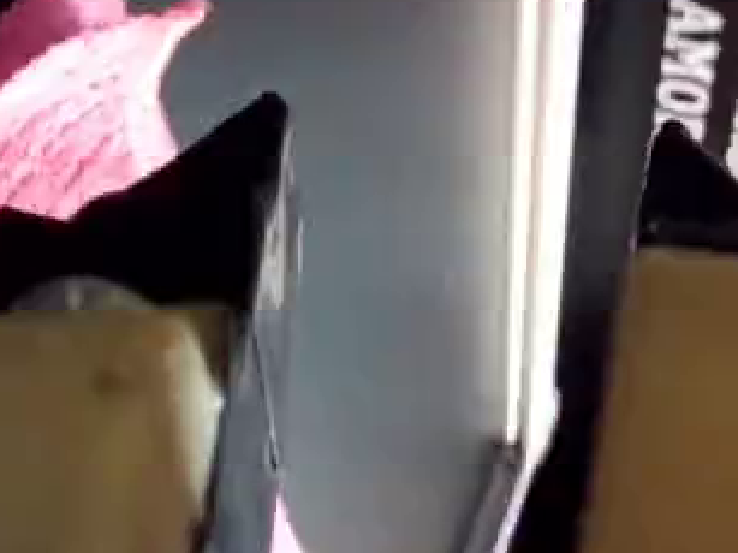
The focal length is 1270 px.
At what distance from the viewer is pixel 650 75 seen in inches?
27.22

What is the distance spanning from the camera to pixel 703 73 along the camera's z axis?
0.677 metres

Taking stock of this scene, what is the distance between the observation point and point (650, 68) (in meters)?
0.688

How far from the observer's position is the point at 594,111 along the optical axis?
729mm
